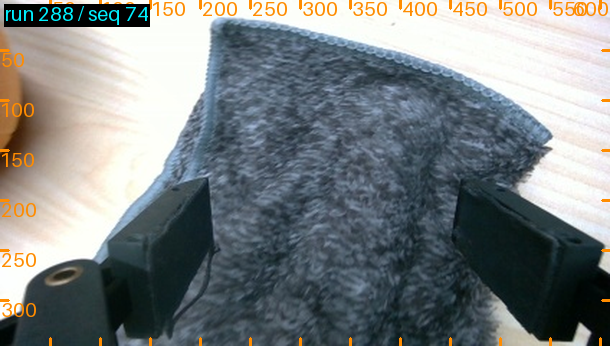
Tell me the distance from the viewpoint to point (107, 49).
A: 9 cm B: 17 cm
B
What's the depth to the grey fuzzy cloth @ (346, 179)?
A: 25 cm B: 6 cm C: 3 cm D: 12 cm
D
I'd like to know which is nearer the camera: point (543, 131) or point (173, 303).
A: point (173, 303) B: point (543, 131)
A
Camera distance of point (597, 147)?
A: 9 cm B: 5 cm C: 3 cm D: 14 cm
D
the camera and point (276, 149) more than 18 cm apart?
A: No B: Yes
A
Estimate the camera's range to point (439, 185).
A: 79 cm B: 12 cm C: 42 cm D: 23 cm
B
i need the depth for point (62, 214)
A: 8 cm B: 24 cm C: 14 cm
C
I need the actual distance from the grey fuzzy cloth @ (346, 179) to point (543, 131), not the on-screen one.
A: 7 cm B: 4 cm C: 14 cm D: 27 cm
A
